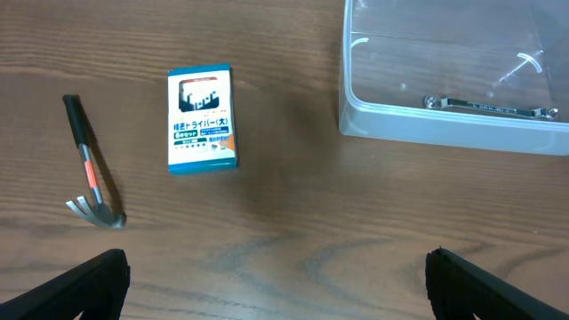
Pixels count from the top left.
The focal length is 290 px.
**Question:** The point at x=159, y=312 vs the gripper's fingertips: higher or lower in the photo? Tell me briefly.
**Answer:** The point at x=159, y=312 is lower in the photo.

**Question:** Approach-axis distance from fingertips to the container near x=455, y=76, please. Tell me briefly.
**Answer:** Looks like 0.333 metres.

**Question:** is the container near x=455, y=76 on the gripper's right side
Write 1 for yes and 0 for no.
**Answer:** 1

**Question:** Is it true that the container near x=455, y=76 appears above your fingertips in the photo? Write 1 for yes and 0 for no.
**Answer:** 1.

